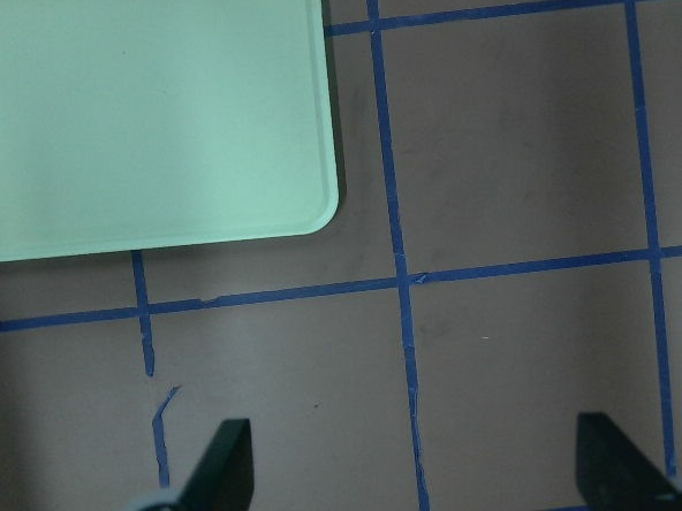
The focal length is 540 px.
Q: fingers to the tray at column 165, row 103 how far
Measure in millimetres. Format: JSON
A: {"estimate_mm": 429}
